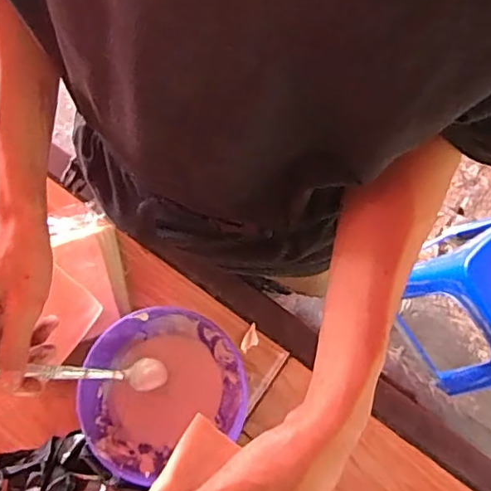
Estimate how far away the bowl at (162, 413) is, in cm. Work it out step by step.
Edge pixels: (147, 307), (147, 488)
Real size: about 17.6 cm
Size in the image = 488 - 307 = 181 px
Focal length: about 540 px
Depth = focal length * real size / size in the image = 540 * 17.6 / 181 = 52.5 cm
